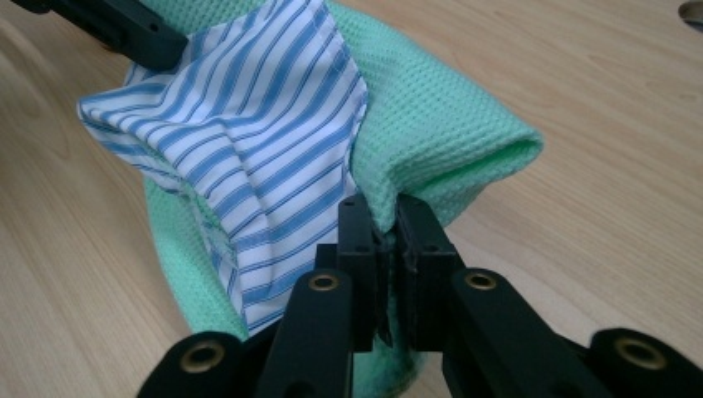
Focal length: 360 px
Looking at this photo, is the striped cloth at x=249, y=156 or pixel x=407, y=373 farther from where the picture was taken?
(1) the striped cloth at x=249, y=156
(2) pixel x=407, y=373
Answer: 1
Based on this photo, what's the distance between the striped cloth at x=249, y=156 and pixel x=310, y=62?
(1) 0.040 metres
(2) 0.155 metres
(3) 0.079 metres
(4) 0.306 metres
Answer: 1
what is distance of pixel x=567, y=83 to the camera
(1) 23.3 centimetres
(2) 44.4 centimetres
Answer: 1
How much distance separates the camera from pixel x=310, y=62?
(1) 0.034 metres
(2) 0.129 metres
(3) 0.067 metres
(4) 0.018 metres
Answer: 2
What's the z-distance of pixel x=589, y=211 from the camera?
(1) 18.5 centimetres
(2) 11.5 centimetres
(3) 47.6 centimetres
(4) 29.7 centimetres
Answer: 1
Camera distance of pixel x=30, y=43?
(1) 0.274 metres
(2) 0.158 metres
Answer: 1
